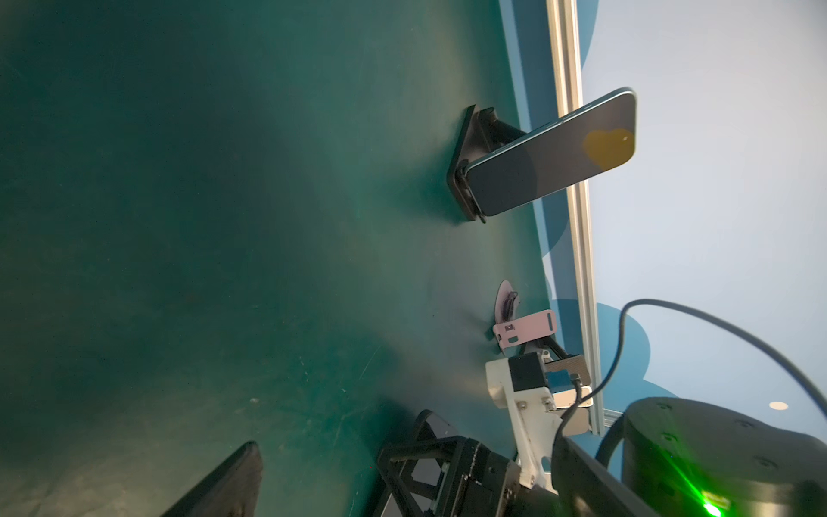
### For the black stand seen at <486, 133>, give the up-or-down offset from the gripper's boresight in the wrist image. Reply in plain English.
About 8.3 cm up.

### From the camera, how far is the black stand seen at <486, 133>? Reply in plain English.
I'd say 34.4 cm.

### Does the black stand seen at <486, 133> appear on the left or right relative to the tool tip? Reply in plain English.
Right, judging by the image.

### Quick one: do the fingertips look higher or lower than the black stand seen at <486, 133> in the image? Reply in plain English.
The fingertips are lower in the image.

